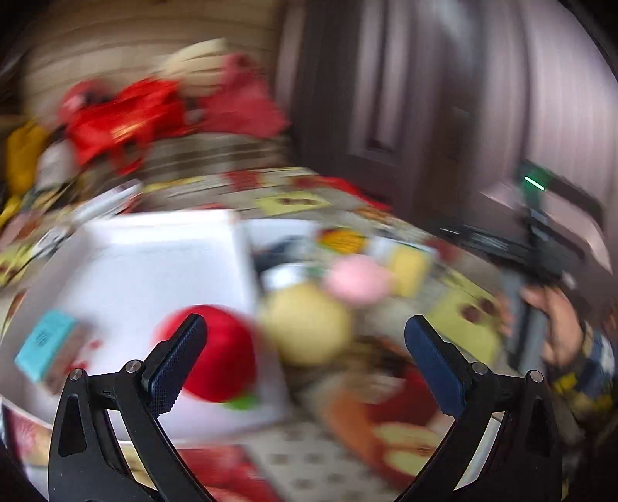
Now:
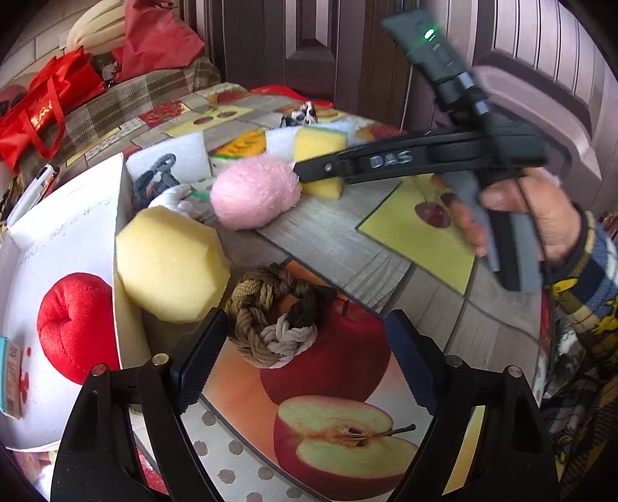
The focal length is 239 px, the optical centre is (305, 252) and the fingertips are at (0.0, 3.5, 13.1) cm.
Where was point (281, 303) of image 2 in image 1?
[377, 360]
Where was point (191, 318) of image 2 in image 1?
[319, 363]
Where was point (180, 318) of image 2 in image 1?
[311, 362]
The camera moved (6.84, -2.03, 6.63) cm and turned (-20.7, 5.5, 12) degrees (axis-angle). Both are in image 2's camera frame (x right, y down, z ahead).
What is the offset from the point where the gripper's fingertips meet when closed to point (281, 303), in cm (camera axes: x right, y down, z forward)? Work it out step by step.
Match in image 1: (377, 360)
Lens distortion: too large to triangulate
Estimated depth: about 13.0 cm
Right of the camera = (x - centre x) * depth / focal length = (281 - 305) * 13.0 / 239 = -1.3 cm
Down from the camera = (y - centre y) * depth / focal length = (303 - 252) * 13.0 / 239 = 2.8 cm
From the fingertips = (right, down, depth) - fingertips = (-1.3, 2.8, 13.0) - (0.0, 3.5, 13.1) = (-1.3, -0.7, -0.1) cm
Would the fingertips close on that exact spot? yes
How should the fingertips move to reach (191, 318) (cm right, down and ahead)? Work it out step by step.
Match in image 1: (319, 363)
Lens distortion: too large to triangulate
Estimated depth: about 11.7 cm
Right of the camera: about -6.3 cm
Down from the camera: about 3.6 cm
From the fingertips = (right, down, depth) - fingertips = (-6.3, 3.6, 11.7) - (0.0, 3.5, 13.1) = (-6.3, 0.1, -1.4) cm
Would the fingertips close on that exact spot? no
